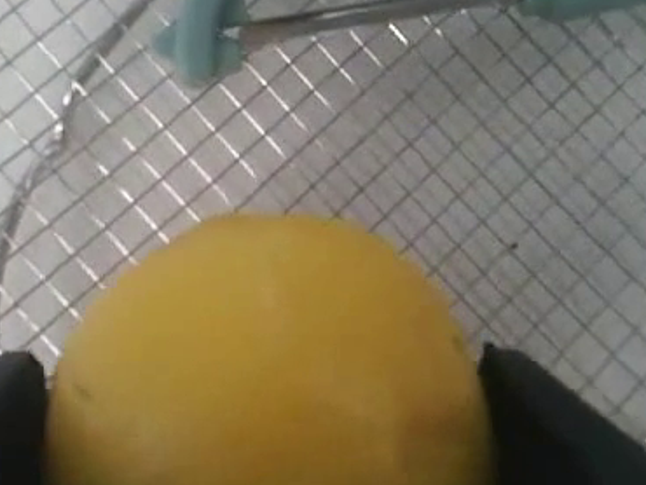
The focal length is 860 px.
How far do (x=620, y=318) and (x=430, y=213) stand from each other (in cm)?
3.8

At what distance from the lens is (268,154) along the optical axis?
0.152 metres

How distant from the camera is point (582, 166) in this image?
6.37 inches

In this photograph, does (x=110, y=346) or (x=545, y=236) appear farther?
(x=545, y=236)

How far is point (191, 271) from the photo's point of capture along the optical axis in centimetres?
10.3

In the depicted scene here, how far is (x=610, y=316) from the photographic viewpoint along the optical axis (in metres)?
0.160

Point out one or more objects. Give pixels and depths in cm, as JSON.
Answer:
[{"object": "close lemon", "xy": [271, 431], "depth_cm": 9.2}]

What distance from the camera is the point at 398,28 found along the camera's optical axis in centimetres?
15.8

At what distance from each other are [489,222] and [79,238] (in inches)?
2.87

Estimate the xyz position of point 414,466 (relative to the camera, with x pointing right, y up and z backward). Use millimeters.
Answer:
(10, -24, -95)

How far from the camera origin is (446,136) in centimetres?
15.8

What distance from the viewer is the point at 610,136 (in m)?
0.163

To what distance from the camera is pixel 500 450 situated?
0.380ft

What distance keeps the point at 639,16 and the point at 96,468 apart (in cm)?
13.0

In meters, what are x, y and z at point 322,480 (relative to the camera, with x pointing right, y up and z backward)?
(0.000, -0.025, -0.092)

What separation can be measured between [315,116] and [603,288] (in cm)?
6.0

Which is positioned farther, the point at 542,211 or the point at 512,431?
the point at 542,211
